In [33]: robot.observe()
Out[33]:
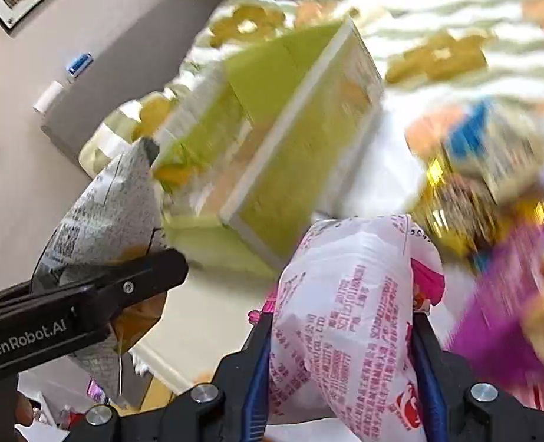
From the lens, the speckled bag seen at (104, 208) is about 5.8 inches away.
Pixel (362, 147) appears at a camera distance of 15.4 inches.
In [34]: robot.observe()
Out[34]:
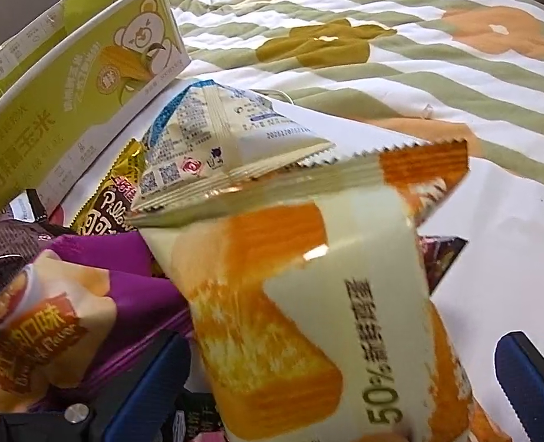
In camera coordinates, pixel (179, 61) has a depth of 14.1 inches.
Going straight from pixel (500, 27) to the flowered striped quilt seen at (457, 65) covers 8.9 inches.
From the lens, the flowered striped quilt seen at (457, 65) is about 21.9 inches away.
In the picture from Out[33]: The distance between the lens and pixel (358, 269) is 3.9 inches.
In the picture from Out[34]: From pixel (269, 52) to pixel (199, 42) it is 9.4 inches.
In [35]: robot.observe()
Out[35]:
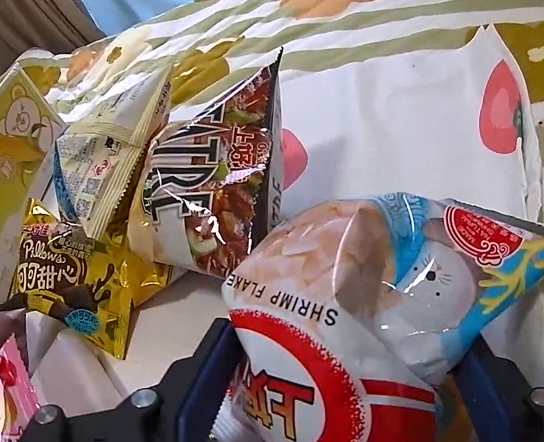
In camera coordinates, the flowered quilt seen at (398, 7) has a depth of 23.9 inches.
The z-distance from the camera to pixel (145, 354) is 7.0 inches.
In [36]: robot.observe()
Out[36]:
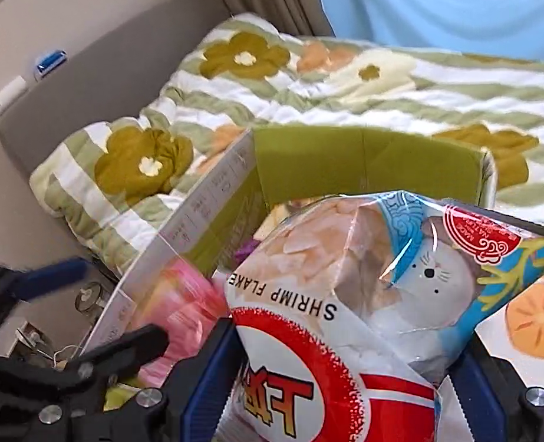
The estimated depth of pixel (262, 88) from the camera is 39.9 inches.
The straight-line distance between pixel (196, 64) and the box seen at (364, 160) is 37.4 inches.
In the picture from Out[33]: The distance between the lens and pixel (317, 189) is 13.2 inches.
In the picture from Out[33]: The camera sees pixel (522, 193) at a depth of 8.5 inches.
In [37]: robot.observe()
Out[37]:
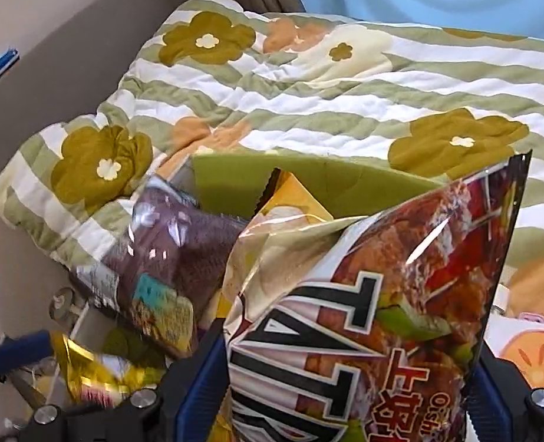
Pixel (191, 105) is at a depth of 34.2 inches.
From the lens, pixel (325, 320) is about 3.1 inches away.
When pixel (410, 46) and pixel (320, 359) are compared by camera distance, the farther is pixel (410, 46).
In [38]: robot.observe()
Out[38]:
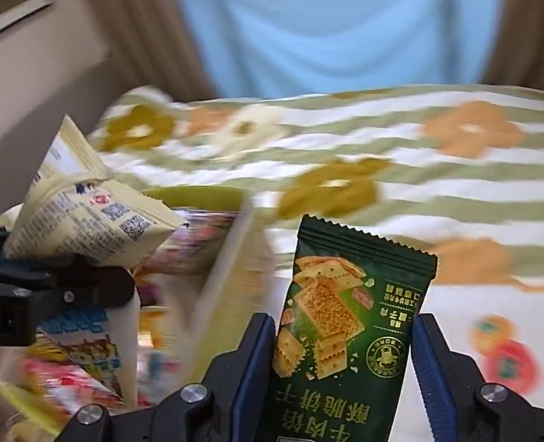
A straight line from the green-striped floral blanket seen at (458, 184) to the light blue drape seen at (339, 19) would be 34.3 inches long.
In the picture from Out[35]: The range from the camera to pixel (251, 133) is 5.8 inches.
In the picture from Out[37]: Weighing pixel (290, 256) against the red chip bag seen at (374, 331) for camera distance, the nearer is the red chip bag seen at (374, 331).
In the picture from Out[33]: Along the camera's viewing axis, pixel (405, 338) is 3.5 inches out.
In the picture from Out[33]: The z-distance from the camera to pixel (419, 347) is 3.5 inches.
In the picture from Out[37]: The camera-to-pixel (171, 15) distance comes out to 41.6 inches.
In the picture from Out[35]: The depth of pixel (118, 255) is 7.7 inches.
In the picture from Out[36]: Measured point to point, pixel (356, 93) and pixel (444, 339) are 36.8 inches apart.
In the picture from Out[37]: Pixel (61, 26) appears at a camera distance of 34.2 inches.
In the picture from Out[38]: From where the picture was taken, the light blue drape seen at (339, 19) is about 47.2 inches away.
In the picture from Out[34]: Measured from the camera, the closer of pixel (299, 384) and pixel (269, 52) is pixel (299, 384).
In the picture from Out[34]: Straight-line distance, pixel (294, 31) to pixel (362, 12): 6.9 inches.
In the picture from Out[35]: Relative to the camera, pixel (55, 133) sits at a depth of 13.5 inches.
